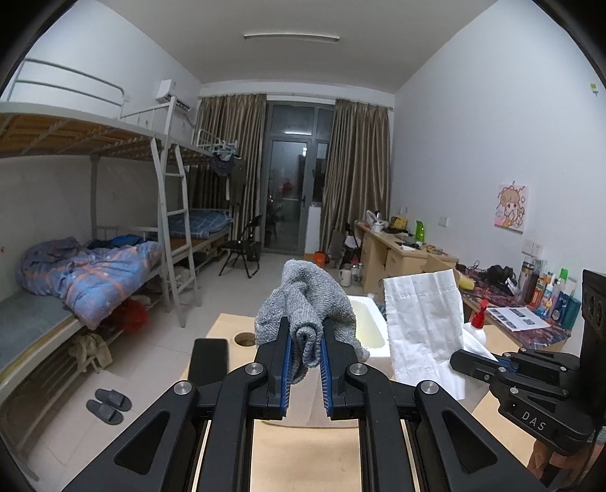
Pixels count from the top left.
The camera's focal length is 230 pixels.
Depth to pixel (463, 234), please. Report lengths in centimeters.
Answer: Close to 164.3 centimeters.
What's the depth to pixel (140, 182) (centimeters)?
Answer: Approximately 228.0 centimeters.
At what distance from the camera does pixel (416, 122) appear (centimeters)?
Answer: 241.5 centimeters or so.
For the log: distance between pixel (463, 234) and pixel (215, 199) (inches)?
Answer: Straight line: 136.9 inches.
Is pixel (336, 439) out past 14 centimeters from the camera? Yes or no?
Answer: Yes.
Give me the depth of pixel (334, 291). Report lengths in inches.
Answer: I'd estimate 4.9 inches.
